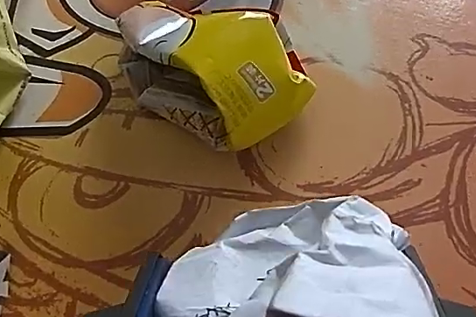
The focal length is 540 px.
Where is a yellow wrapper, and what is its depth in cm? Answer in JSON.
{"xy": [225, 77], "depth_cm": 14.9}
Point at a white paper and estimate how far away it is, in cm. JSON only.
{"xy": [308, 314], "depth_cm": 7.9}
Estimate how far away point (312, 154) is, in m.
0.169
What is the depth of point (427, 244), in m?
0.150
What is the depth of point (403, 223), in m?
0.154
